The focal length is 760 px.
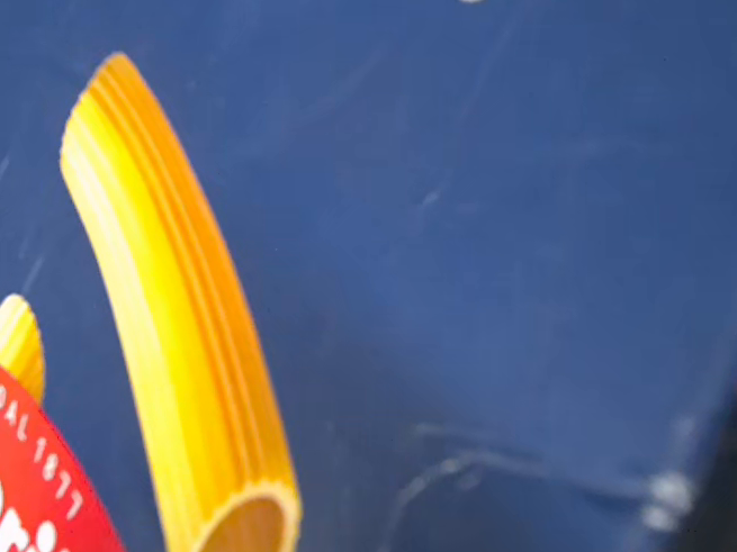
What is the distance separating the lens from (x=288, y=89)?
7.9cm

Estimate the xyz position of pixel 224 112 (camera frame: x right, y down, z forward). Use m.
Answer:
(-0.017, -0.017, 0.085)

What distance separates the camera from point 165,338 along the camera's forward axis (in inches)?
3.54

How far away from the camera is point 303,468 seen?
0.253ft

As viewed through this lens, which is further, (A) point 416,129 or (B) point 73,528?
(B) point 73,528

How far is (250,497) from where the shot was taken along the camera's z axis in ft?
0.267

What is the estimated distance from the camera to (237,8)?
85mm

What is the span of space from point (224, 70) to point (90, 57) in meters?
0.028

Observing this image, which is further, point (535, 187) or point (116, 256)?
point (116, 256)

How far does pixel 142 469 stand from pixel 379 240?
0.141ft

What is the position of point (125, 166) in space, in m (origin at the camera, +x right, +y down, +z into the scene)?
(-0.031, -0.013, 0.096)

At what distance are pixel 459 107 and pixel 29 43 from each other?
0.076 metres

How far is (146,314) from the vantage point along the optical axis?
92 mm

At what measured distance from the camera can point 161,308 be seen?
0.297 feet

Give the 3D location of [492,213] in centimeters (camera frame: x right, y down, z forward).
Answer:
(1.0, -0.5, 6.5)

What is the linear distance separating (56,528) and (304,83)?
0.216ft

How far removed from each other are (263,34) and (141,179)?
24 mm

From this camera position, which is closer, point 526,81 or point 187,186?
point 526,81

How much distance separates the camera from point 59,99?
107 mm

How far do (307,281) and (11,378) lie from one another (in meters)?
0.059

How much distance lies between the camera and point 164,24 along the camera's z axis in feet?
0.304
